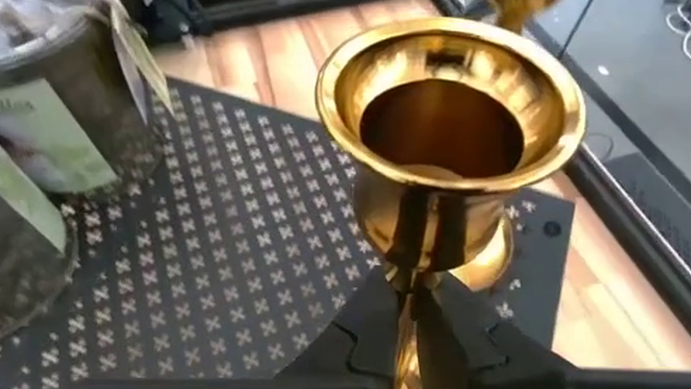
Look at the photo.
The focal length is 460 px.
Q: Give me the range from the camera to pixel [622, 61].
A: Close to 1.852 m.
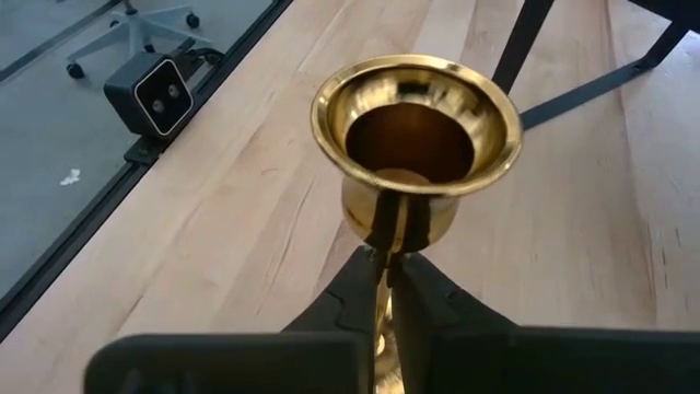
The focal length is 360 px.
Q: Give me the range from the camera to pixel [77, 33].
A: Close to 1.885 m.
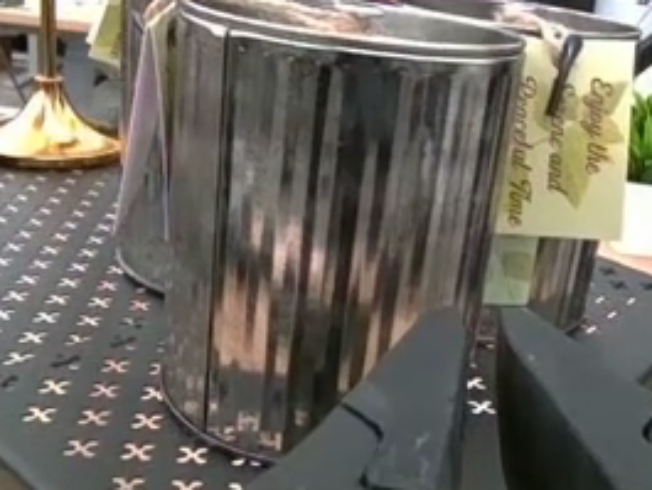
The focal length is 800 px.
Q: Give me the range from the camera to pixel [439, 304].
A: Close to 0.168 m.
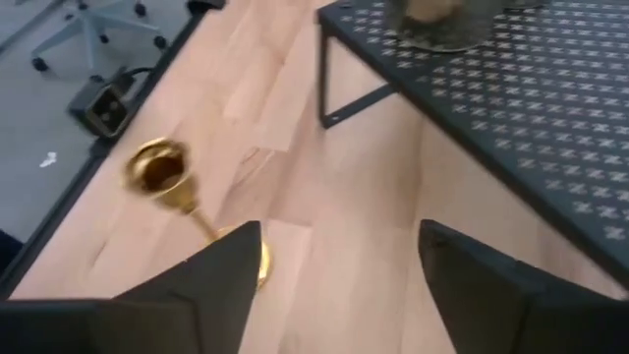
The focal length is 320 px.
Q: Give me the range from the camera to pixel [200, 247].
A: Close to 0.296 m.
